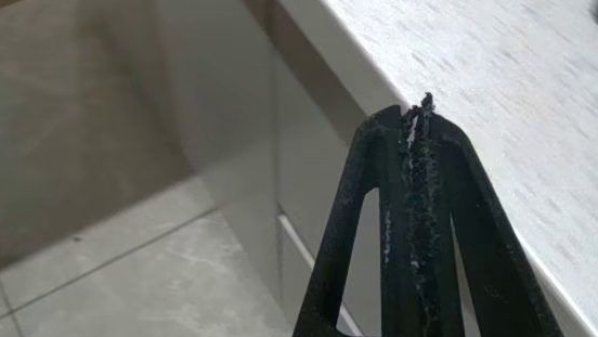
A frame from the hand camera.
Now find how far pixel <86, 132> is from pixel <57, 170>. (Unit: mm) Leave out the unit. 85
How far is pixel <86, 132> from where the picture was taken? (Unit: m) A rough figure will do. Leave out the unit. 1.27
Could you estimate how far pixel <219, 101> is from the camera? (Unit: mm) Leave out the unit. 736
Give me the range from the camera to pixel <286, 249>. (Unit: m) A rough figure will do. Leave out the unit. 0.78
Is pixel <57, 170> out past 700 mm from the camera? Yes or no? yes
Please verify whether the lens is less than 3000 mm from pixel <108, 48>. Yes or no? yes
